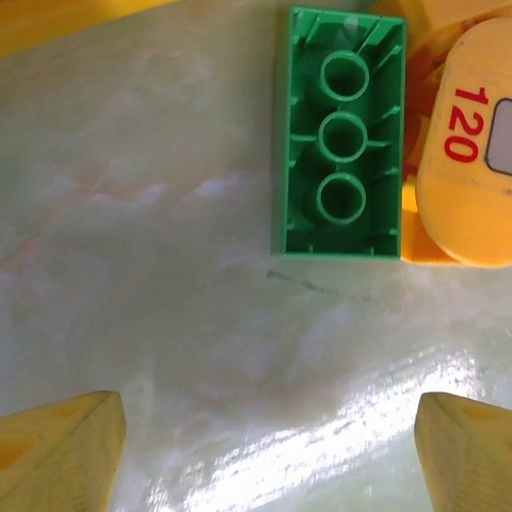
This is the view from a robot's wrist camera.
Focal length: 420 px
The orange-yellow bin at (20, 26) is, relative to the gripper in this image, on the left.
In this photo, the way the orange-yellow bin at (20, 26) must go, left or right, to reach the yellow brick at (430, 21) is right.
